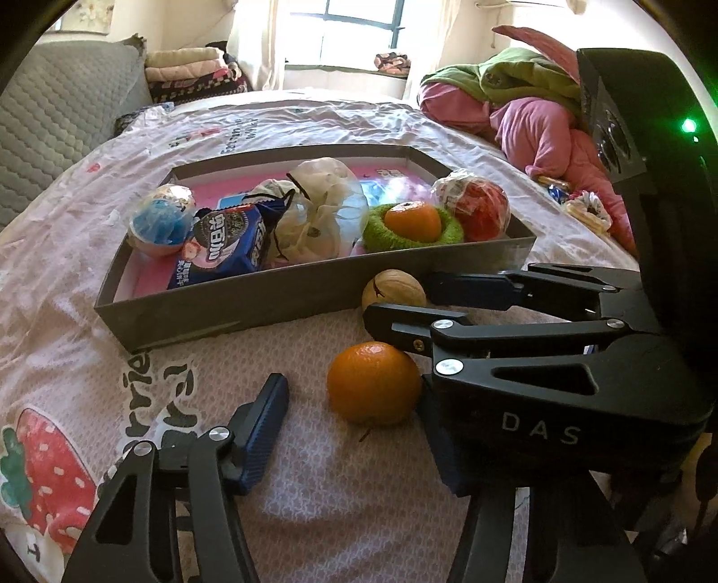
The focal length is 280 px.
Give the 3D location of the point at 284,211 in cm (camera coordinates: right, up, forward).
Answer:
(-4.4, 6.0, 16.1)

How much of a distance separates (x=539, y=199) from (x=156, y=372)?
1.671 ft

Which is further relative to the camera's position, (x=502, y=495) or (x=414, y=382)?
(x=414, y=382)

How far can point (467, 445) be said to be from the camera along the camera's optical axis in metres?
0.07

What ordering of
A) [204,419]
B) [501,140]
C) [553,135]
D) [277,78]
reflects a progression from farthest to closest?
[277,78] > [501,140] > [553,135] > [204,419]

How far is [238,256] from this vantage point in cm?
13.6

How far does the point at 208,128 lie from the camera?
1.436 feet

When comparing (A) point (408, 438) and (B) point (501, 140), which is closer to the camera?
(A) point (408, 438)

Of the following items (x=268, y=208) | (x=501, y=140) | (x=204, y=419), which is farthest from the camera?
(x=501, y=140)

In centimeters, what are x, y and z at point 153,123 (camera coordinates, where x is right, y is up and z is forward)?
(-62.3, 57.1, 53.6)

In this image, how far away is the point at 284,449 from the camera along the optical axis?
0.10 meters

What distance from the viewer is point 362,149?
0.31 metres

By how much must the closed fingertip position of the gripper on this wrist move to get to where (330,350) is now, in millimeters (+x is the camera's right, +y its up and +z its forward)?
(-12, 13, 5)

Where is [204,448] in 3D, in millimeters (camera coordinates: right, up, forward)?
(-45, -42, 66)

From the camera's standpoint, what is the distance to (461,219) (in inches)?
7.74

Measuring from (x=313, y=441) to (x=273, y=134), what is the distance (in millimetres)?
493

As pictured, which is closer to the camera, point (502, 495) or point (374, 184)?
point (502, 495)

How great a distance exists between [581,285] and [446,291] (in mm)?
78

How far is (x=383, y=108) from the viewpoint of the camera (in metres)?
0.71

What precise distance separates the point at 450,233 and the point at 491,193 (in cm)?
5.1

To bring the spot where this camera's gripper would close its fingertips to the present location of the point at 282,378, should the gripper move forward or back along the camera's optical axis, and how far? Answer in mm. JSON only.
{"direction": "back", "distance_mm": 19}

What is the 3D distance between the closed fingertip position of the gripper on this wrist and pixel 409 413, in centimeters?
3.5

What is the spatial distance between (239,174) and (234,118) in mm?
398

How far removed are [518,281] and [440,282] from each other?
0.05m

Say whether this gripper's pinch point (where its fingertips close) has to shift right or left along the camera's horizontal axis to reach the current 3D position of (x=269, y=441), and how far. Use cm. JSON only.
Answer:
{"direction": "left", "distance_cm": 3.0}

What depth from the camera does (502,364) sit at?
6.1cm

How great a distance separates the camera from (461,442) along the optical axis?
2.65 inches
